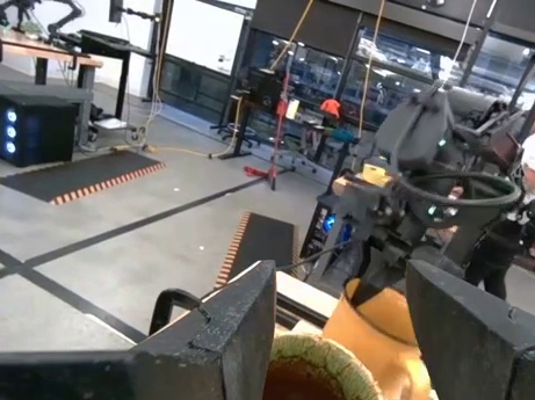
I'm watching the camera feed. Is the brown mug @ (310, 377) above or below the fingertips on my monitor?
below
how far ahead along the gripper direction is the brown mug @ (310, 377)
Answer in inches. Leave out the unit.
5.9
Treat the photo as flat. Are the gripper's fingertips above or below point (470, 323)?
above
